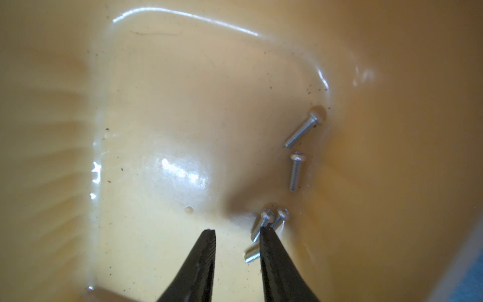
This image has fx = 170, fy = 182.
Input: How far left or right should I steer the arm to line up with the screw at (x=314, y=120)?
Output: right: 4.4 cm
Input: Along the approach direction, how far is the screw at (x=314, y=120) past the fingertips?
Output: 3.3 cm
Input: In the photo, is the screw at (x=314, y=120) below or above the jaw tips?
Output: above
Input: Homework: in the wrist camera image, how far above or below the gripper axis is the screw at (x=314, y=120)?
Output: up: 5.7 cm
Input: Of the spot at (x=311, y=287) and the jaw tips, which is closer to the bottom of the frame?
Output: the spot at (x=311, y=287)
